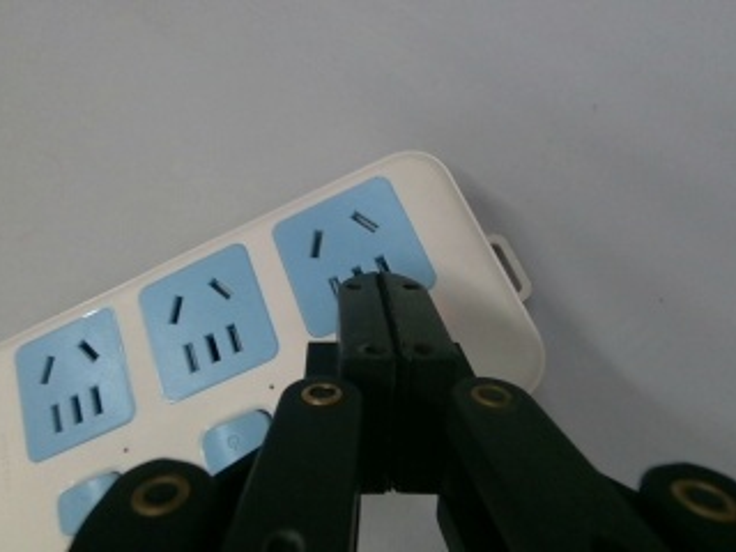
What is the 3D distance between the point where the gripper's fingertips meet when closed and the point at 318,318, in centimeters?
1.5

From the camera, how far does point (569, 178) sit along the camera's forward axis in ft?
0.497

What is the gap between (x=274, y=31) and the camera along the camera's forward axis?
0.620 ft

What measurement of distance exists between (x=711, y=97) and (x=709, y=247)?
45 mm

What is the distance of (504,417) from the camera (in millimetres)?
65

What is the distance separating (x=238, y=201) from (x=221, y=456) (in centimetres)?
8.8

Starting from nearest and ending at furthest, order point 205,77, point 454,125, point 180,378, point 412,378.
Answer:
point 412,378 → point 180,378 → point 454,125 → point 205,77

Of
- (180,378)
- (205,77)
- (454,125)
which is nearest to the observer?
(180,378)

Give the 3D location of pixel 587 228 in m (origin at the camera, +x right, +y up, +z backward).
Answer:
(0.062, 0.013, -0.147)

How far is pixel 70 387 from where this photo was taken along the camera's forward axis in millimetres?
128

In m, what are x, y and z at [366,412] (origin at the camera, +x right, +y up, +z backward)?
(0.000, -0.020, -0.075)

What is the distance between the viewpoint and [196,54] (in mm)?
194

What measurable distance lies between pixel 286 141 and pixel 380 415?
124 millimetres

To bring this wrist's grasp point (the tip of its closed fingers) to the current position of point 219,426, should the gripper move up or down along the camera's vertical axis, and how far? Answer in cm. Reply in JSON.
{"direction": "down", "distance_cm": 3.0}

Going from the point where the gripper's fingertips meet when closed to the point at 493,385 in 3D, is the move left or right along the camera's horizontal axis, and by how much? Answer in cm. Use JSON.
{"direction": "right", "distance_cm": 1.8}

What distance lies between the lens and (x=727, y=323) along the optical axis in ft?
0.439

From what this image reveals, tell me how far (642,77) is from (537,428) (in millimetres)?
136

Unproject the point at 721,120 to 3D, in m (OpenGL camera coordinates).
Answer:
(0.098, 0.043, -0.148)

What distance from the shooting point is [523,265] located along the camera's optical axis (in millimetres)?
147

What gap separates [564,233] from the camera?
0.148 m

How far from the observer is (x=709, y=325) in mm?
134

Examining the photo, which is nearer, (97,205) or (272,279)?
(272,279)

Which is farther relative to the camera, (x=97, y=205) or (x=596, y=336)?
(x=97, y=205)

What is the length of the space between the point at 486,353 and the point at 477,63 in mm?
103

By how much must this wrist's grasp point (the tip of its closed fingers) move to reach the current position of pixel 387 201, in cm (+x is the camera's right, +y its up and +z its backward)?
(0.6, 2.5, -1.5)

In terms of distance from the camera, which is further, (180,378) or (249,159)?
(249,159)

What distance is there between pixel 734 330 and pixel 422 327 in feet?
0.323
